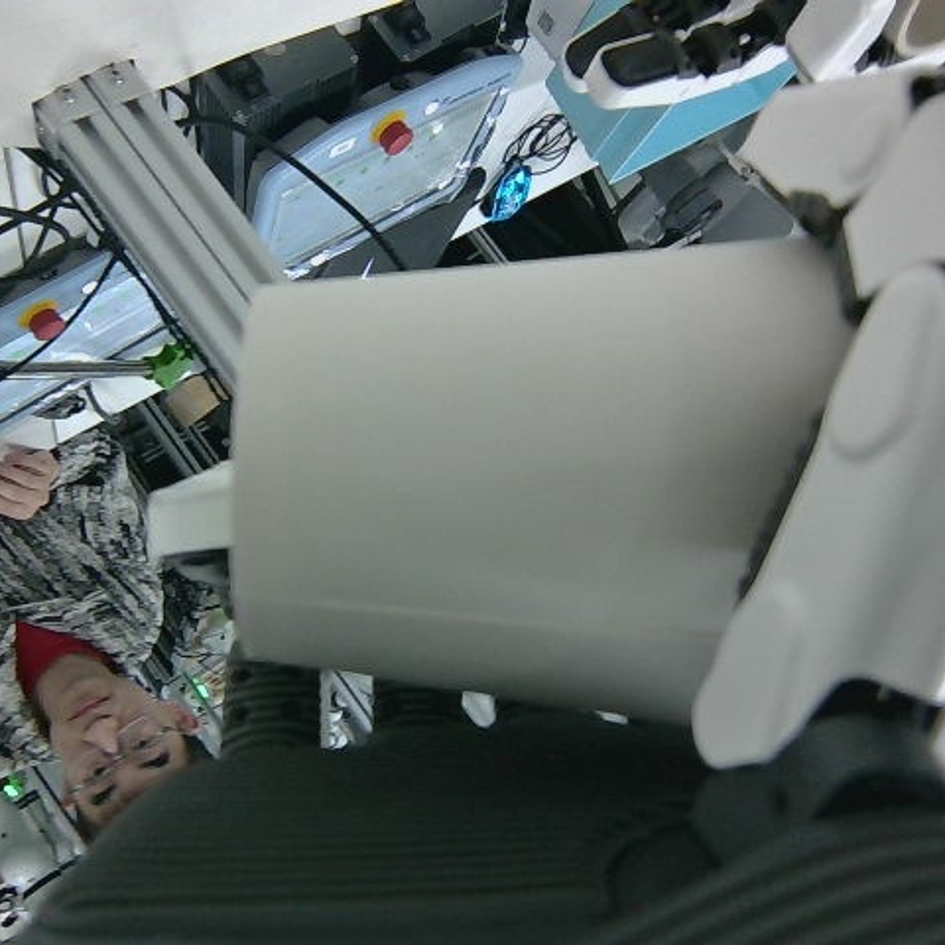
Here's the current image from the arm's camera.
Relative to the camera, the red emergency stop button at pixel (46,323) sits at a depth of 0.78 m.
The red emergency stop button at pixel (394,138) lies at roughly 0.77 m from the camera.
